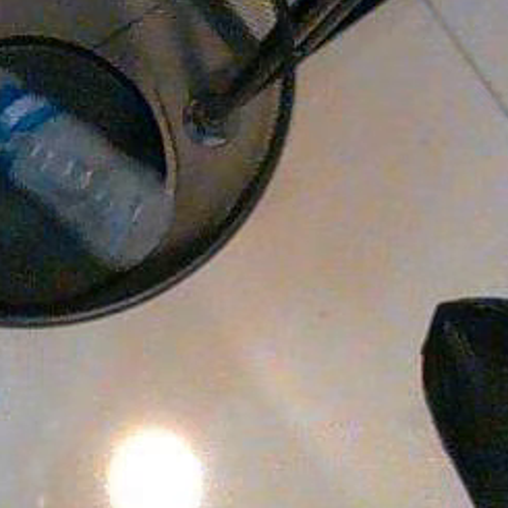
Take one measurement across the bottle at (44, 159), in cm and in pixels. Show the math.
Actual span ≈ 6.0 cm
Endpoints: (20, 188), (78, 120)
Span in pixels = √((78 − 20)² + (188 − 120)²) = 89 px
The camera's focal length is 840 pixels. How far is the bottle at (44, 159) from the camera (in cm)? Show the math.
Depth = focal length × actual span / span in pixels = 840 × 6.0 / 89 = 56.6 cm
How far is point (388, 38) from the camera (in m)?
0.677
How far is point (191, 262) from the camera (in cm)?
41.6
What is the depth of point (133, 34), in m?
0.586
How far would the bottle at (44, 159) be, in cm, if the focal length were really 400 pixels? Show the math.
Depth = focal length × actual span / span in pixels = 400 × 6.0 / 89 = 27.0 cm
